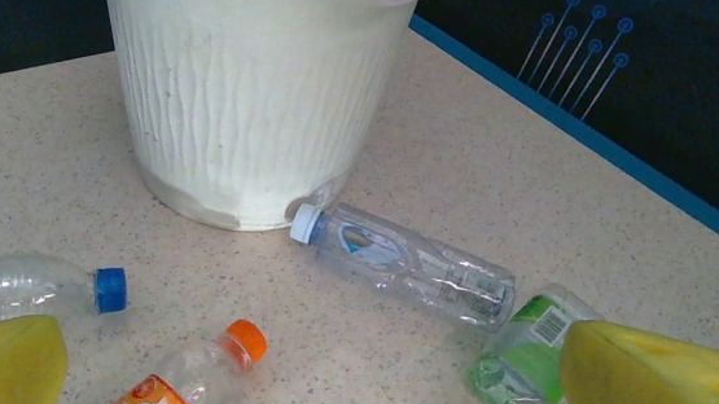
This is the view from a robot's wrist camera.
**Where would you grab the crushed green-labelled bottle near x=520, y=369, its left or right side, to pull it out toward the nearest side edge of the image?
1: left
2: right**
2

**If this photo were placed immediately to the right of another photo, would the blue-capped bottle near x=5, y=290 be closer to the join than to this photo's outer edge?
1: no
2: yes**
2

**If the blue-capped bottle near x=5, y=290 were packed so it is in the same image column as the crushed green-labelled bottle near x=520, y=369, would that mean pushing it left?
1: yes
2: no**
2

**If the image is covered over from the top downward, is the crushed green-labelled bottle near x=520, y=369 hidden before the blue-capped bottle near x=5, y=290?
1: no
2: yes**
1

